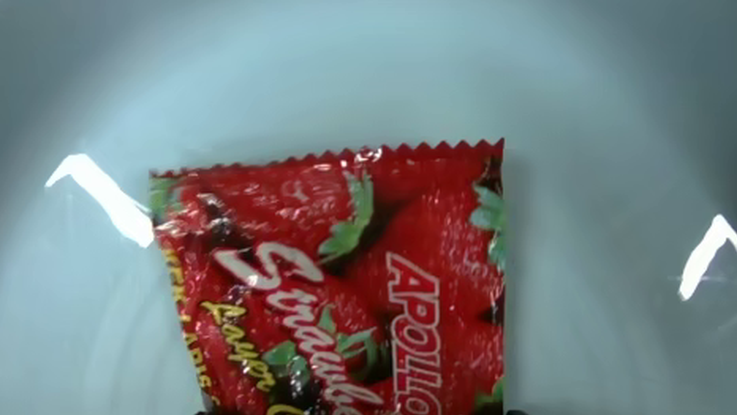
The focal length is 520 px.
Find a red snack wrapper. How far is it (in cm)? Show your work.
Position in the image: (334, 249)
Endpoints: (190, 351), (502, 340)
Apparent size = √((502 − 190)² + (351 − 340)²) = 312 px
True size ≈ 5.2 cm
Distance from the camera = focal length × true size / apparent size = 520 × 5.2 / 312 = 8.7 cm
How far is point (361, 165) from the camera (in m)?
0.08
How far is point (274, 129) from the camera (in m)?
0.09
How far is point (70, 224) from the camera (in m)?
0.09
